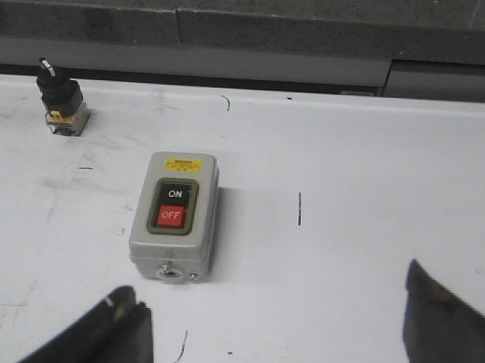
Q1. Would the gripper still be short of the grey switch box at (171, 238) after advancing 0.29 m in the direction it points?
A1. No

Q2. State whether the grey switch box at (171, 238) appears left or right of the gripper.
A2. Left

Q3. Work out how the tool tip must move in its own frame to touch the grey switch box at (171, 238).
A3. Left by 0.073 m, then down by 0.080 m, then forward by 0.202 m

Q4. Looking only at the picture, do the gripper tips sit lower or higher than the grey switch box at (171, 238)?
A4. Lower

